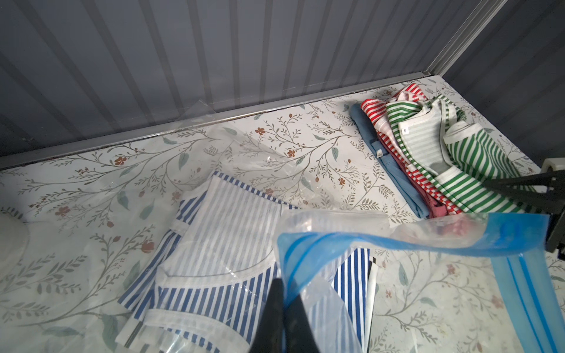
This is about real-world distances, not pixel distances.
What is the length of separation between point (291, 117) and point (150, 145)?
26.7 cm

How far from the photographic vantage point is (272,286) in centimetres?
8.6

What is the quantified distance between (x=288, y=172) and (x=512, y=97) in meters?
0.633

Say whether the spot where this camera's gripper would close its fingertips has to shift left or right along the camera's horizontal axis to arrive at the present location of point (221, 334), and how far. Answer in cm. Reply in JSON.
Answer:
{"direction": "left", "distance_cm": 7.1}

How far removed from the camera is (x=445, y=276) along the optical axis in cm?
31.1

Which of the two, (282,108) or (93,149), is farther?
(282,108)

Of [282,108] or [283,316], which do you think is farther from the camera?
[282,108]

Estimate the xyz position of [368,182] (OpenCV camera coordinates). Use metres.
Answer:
(0.162, 0.013, 0.373)

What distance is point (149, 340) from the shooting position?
220mm

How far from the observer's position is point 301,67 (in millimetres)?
423

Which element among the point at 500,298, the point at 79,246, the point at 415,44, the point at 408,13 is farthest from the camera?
the point at 415,44

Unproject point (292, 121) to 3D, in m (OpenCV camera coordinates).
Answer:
(0.021, -0.107, 0.417)

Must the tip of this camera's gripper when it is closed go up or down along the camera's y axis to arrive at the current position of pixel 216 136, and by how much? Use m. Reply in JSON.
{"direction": "up", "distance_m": 0.119}

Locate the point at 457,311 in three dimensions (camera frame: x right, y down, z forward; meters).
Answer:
(0.256, 0.186, 0.289)

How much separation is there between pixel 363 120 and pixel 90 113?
1.632 feet

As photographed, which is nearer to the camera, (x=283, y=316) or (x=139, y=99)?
(x=283, y=316)

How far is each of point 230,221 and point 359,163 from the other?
26.4cm

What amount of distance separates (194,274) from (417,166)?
0.375 m

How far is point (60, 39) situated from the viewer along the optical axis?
24.0 cm

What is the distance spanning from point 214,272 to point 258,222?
8.5cm

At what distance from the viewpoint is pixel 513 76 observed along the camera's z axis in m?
0.500

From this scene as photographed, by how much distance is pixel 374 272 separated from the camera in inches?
11.39

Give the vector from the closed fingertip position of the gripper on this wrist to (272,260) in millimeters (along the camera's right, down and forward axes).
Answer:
(-14, 59, 179)

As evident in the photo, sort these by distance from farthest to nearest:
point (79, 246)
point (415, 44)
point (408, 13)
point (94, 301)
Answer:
point (415, 44)
point (408, 13)
point (79, 246)
point (94, 301)

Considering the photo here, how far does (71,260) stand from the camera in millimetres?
245

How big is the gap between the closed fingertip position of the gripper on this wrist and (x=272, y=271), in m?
0.186

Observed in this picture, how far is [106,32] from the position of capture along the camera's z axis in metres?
0.254
